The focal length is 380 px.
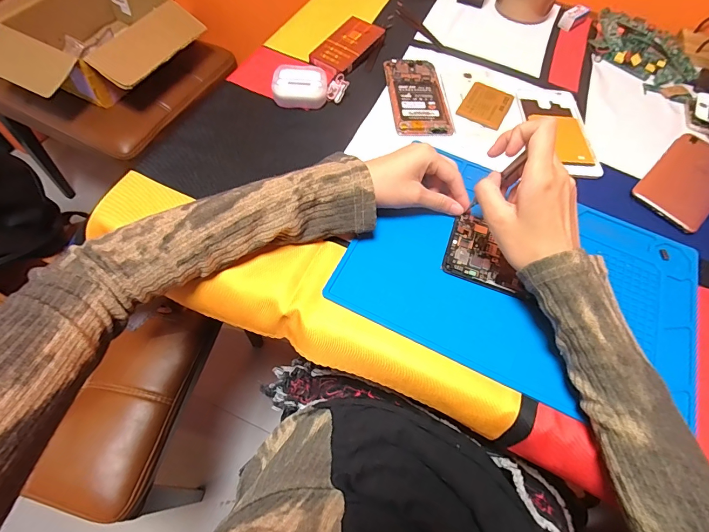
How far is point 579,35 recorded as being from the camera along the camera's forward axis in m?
0.59

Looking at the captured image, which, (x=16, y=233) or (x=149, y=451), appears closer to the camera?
(x=16, y=233)

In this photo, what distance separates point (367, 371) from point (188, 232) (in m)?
0.19

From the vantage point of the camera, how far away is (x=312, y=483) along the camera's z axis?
0.32m

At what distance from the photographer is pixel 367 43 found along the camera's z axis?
511 millimetres

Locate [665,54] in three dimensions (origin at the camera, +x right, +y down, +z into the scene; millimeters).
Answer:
(456, -310, 555)

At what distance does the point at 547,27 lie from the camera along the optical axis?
608 millimetres

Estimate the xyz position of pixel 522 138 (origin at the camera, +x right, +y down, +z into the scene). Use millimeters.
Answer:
(131, -100, 295)

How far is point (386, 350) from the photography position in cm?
32.9

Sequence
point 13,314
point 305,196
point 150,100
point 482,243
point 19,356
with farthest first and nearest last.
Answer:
point 150,100 > point 482,243 > point 305,196 > point 13,314 > point 19,356

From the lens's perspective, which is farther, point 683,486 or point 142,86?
point 142,86

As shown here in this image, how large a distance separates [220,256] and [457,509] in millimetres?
292

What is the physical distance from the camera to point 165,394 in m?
0.58

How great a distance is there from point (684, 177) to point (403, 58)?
377 mm

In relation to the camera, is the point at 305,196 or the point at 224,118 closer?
the point at 305,196

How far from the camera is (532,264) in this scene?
300mm

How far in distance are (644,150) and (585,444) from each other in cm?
37.4

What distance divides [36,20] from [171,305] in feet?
2.55

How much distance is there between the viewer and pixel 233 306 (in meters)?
0.35

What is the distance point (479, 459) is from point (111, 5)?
1290mm

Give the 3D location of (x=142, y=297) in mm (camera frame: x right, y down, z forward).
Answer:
(-174, 25, 310)

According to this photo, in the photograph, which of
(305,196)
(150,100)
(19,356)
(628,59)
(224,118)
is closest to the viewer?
(19,356)

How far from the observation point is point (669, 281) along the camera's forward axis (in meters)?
0.37
